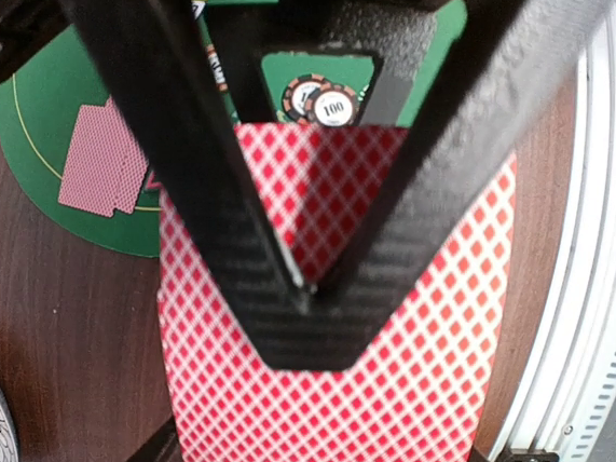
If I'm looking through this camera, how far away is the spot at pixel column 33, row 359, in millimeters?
272 mm
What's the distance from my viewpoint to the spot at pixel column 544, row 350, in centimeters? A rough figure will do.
25 cm
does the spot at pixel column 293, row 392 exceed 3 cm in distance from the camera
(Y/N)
Y
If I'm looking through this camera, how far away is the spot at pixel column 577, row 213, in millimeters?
245 mm
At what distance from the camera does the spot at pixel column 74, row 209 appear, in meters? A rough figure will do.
0.26 m
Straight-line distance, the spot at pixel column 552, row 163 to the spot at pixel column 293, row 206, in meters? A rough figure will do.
0.28 m
